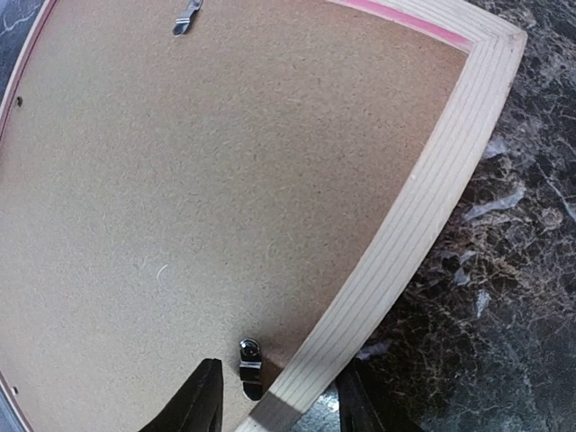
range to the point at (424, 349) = 8.9 centimeters.
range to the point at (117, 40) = 13.2 centimeters.
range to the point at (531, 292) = 7.5 centimeters.
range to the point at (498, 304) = 8.0 centimeters.
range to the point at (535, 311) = 7.4 centimeters.
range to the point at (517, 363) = 7.6 centimeters.
